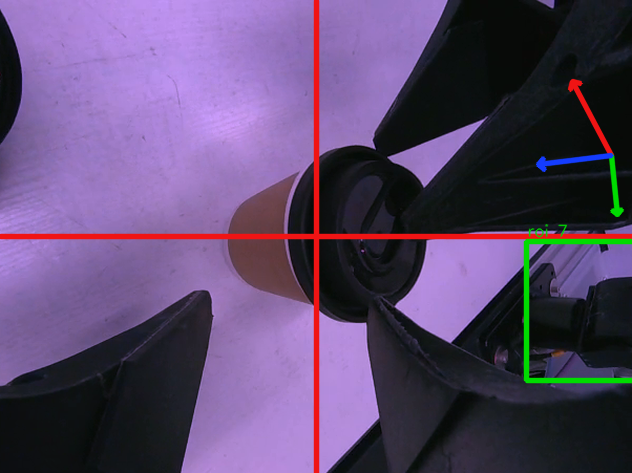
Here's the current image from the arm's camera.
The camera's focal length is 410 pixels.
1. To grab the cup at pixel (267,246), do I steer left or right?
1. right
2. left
2
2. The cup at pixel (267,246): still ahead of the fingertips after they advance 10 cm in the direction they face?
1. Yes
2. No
2
